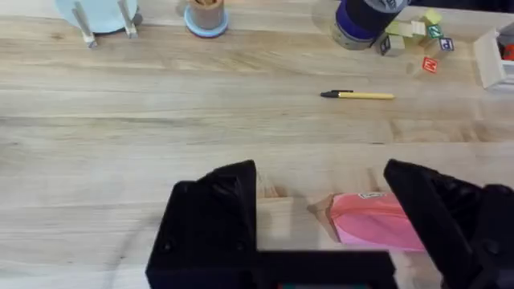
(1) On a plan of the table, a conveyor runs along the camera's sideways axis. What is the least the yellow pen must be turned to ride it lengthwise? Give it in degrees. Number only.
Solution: 4
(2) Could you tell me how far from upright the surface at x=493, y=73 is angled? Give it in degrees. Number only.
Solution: 3
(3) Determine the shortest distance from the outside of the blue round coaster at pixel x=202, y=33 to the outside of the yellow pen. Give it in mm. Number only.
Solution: 211
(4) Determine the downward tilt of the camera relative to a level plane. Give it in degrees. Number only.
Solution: 71
